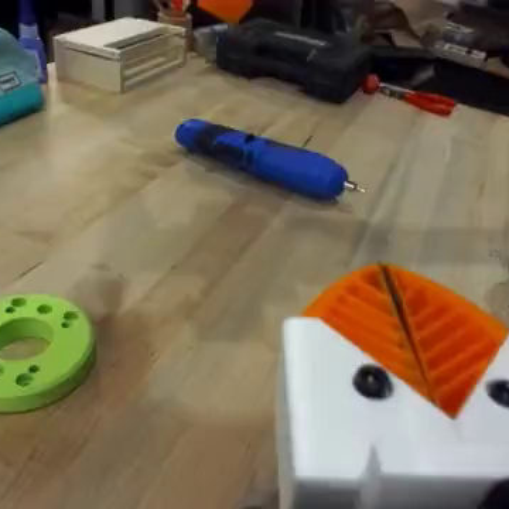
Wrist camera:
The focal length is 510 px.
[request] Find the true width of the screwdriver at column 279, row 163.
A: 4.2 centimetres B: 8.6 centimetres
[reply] A: 4.2 centimetres
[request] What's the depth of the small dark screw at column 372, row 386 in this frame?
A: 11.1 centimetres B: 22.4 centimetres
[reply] A: 11.1 centimetres
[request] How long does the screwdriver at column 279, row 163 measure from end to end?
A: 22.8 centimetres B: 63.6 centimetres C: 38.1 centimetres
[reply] A: 22.8 centimetres
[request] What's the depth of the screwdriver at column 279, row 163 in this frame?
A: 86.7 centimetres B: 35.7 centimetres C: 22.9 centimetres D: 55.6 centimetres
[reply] D: 55.6 centimetres
